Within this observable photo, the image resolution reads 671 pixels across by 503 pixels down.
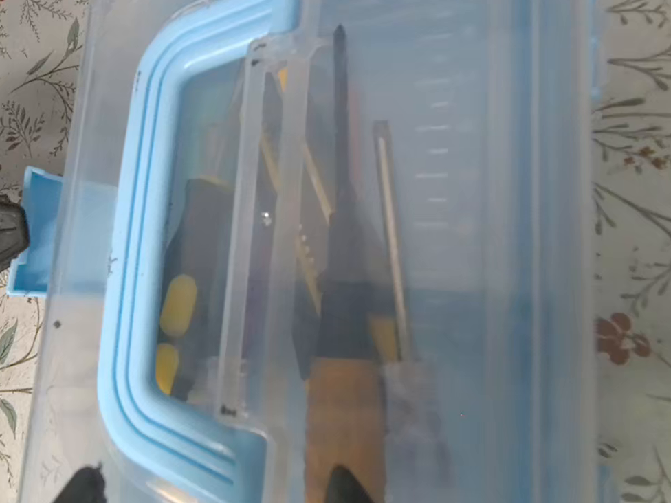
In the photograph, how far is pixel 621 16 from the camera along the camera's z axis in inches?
9.06

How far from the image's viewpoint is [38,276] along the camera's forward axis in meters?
0.169

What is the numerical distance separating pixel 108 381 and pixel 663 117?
0.758 feet

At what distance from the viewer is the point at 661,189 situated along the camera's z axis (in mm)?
219

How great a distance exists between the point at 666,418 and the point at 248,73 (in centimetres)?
19.2

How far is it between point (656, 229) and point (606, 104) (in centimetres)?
5.2

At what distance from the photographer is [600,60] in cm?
23.0

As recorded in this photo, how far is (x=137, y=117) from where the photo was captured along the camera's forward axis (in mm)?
128

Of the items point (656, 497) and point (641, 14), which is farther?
point (641, 14)

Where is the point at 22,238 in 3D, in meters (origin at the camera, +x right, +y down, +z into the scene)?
(-0.111, -0.004, 0.143)

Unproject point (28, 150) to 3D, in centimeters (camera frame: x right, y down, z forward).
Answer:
(-22.4, -7.0, 29.3)

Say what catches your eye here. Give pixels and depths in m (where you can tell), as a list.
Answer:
- blue latch [36, 236]
- blue handle [141, 256]: 0.125 m

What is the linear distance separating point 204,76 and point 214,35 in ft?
0.040

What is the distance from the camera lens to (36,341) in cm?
27.0

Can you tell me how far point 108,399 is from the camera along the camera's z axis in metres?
0.122

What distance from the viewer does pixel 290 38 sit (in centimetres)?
13.3
